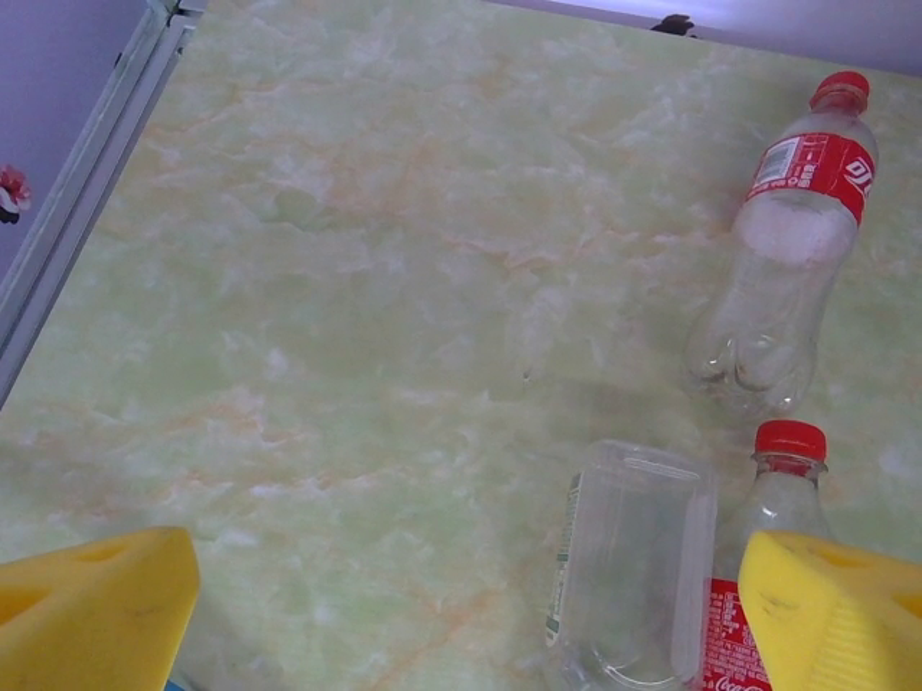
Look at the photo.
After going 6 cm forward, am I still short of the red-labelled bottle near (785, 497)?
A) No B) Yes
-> B)
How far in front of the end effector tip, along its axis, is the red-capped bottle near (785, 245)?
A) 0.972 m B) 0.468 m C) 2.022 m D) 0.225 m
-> D)
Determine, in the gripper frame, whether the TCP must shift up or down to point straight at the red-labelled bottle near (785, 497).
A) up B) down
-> B)
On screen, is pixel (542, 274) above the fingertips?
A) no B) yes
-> B)
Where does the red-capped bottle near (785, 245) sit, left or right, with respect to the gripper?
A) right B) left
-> A)
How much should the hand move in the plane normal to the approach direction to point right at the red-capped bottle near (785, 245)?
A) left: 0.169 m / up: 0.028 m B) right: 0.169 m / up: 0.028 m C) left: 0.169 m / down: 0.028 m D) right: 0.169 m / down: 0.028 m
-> D)
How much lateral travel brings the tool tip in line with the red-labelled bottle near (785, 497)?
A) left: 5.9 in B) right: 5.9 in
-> B)
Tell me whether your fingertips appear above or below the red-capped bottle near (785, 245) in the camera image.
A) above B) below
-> B)
